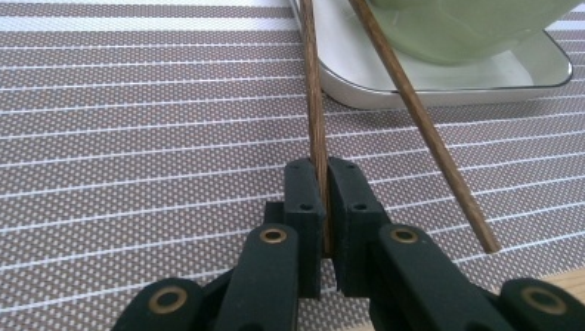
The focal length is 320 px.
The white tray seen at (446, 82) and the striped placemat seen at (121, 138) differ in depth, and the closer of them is the striped placemat.
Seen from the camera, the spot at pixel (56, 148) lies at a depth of 12 centimetres.
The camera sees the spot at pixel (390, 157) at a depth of 15 centimetres.
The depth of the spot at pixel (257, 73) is 16 centimetres.
